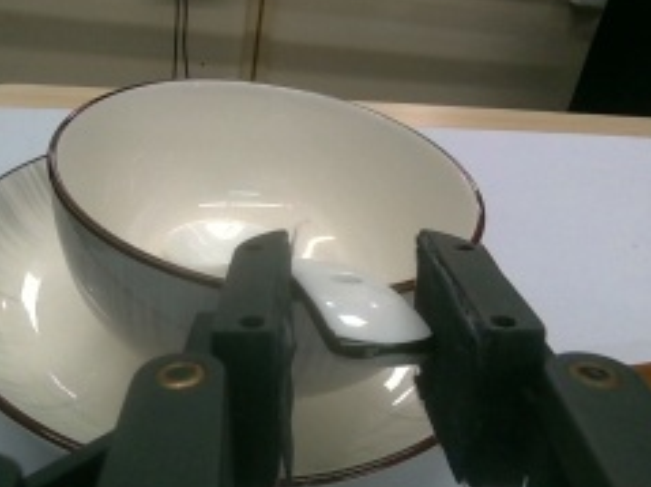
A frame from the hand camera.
- Taking the surface at column 72, row 390 as the reference, how far behind it is the surface at column 355, row 107 in depth? I need it in centimeters. Round it. Leave out the unit.
= 4
- Please tell me the depth of the surface at column 53, row 63 as seen from the camera. I need it in centimeters. Round it. Leave out the unit.
= 123
- Give me the depth of the white spoon handle at column 358, row 311. I need it in centimeters. Round it. Leave out the unit.
= 9
- distance camera the surface at column 197, row 74
I need it in centimeters. Round it. Leave out the unit.
= 137
- Give me the depth of the surface at column 614, row 262. I need it in centimeters. Round it. Leave out the unit.
= 30
- Tell me the distance between the camera and the surface at column 6, row 20. I need it in centimeters. Round it. Leave out the unit.
= 116
